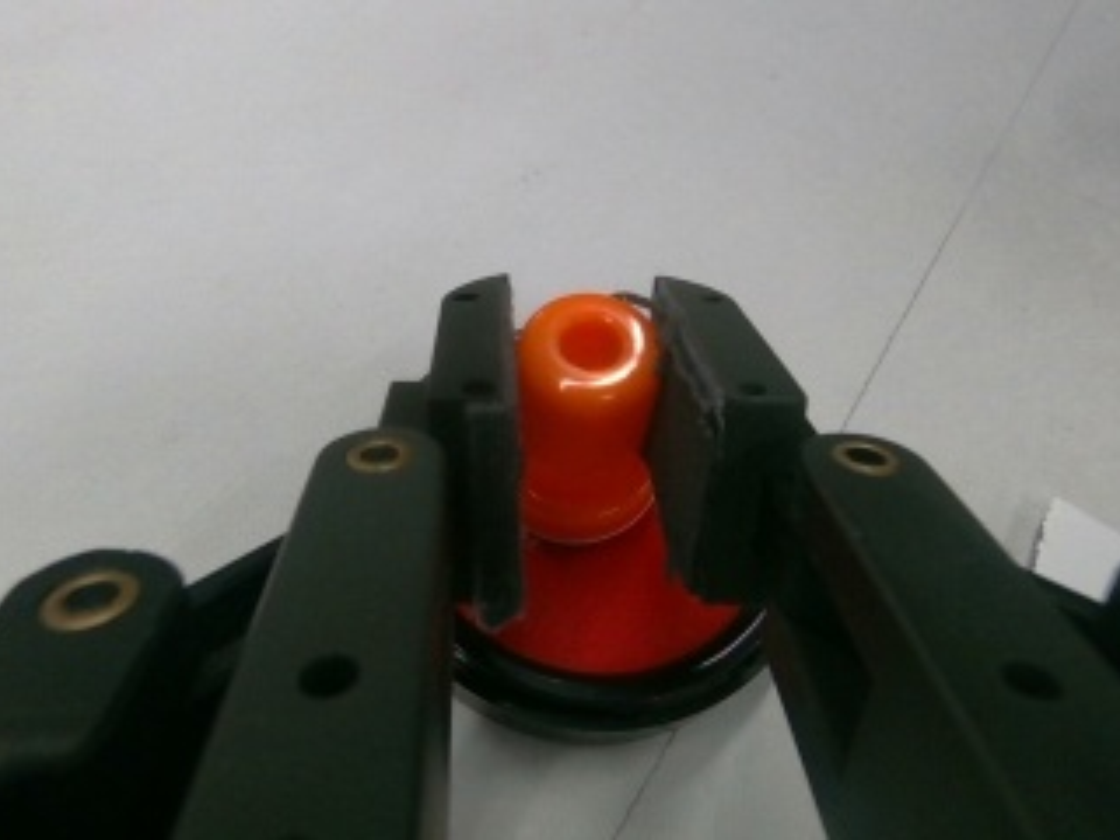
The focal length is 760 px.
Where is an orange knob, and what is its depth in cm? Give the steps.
Pixel: (586, 341)
Opposite edges: (588, 295), (588, 540)
Apparent span = 540 - 295 = 245 px
Physical span ≈ 3.3 cm
Depth = focal length · physical span / apparent span = 760 · 3.3 / 245 = 10.2 cm
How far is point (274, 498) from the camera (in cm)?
12.5
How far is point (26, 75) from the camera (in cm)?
18.3
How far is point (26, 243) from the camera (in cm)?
15.3
